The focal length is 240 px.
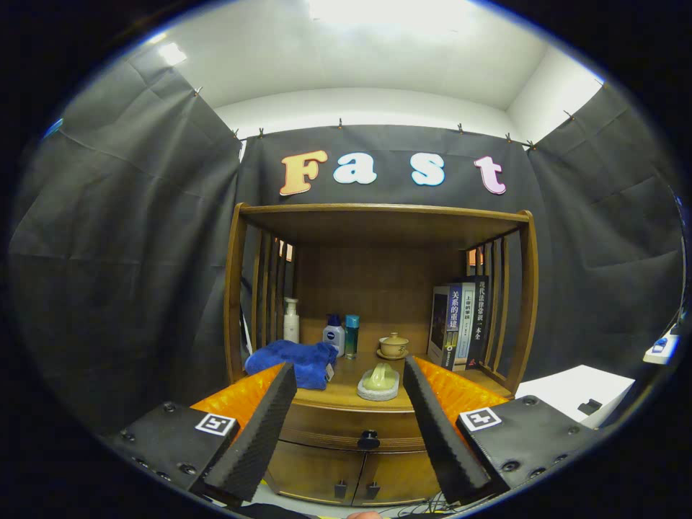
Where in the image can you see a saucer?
(392, 356)

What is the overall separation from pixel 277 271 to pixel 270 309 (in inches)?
4.57

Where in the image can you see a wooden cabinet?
(380,447)

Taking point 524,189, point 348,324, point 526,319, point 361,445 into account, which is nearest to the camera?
point 361,445

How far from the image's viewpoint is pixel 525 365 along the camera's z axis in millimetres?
298

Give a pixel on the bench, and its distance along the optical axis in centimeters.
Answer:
(343,397), 37.1 centimeters

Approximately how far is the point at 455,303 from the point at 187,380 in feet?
3.738

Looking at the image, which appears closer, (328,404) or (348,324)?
(328,404)

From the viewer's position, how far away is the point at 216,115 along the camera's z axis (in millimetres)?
1141

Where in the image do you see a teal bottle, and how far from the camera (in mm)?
(352, 334), 623 mm

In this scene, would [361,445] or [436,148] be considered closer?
[361,445]

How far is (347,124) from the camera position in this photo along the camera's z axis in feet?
5.090

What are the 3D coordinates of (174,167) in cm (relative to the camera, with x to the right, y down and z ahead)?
(-82.1, -51.8, 82.4)

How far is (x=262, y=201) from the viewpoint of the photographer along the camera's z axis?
1485 millimetres

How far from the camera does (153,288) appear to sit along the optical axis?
0.693 metres

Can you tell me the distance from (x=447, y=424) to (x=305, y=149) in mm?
1805

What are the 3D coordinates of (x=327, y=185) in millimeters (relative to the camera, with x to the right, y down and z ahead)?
(-118, -542, 1439)

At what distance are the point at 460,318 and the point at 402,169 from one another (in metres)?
1.215

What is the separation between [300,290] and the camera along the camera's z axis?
29.40 inches

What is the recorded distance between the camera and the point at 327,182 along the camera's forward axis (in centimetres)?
144.5

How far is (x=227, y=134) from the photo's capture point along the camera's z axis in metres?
1.295
